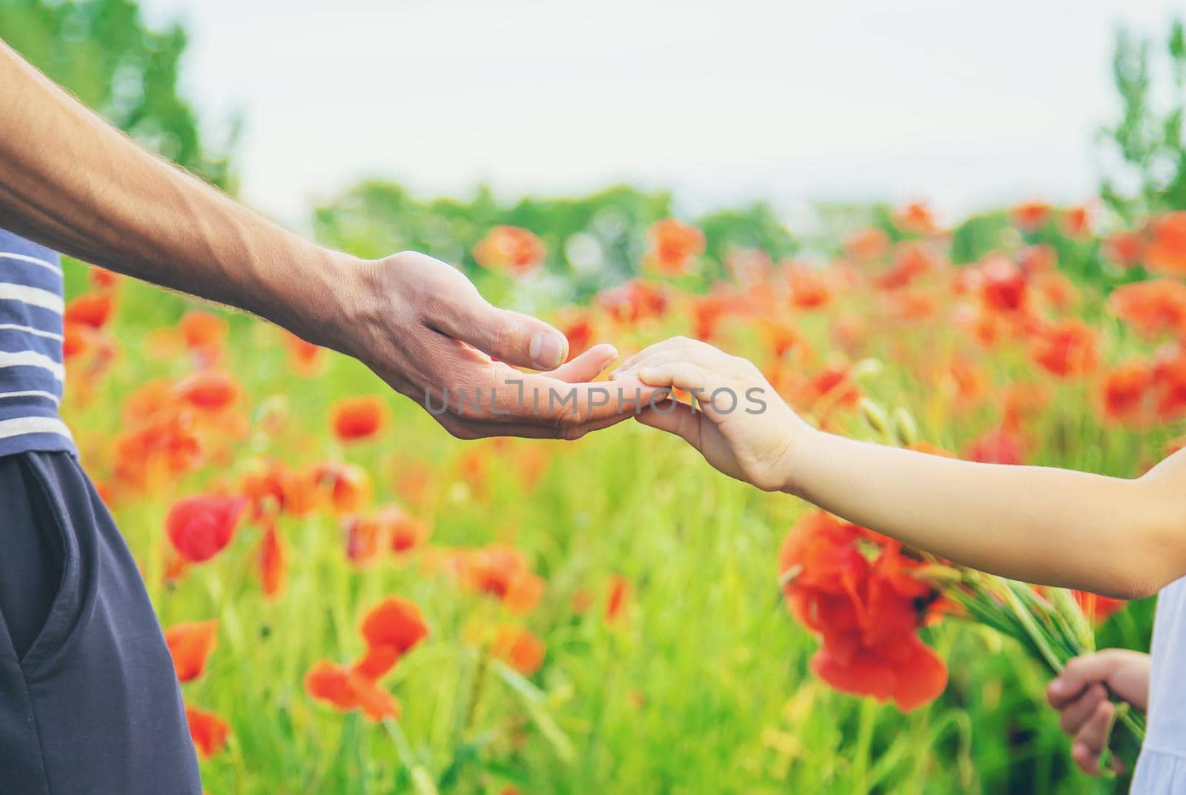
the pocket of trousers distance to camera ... 855mm
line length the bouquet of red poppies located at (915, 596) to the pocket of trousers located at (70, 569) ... 586mm
